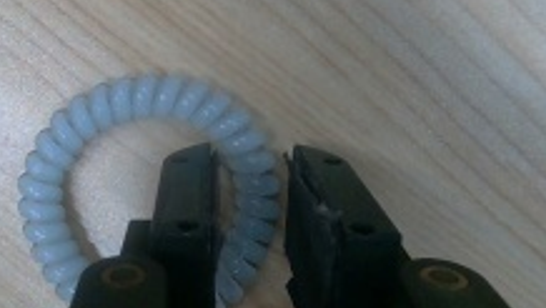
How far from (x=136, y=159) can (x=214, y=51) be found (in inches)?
1.09

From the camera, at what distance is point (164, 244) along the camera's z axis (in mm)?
72

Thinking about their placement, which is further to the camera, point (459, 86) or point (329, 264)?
point (459, 86)

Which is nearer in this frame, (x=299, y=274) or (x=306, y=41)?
(x=299, y=274)

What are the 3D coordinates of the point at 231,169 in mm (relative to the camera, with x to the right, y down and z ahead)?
(-7, 3, 95)

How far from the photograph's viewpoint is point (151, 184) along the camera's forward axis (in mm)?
114

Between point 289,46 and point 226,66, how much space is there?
0.01m

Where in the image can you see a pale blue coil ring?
(151, 179)

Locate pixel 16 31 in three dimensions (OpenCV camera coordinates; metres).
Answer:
(-0.054, -0.026, 0.108)

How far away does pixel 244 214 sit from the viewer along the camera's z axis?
0.10 m

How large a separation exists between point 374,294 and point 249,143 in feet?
0.12

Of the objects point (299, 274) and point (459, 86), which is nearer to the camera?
point (299, 274)

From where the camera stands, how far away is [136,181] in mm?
113

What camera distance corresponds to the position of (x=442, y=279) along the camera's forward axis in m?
0.07

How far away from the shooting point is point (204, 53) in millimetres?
112

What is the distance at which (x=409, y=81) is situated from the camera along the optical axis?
11.7 centimetres

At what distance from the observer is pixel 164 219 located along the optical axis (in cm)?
7.5

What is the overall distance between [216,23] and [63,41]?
3.2cm
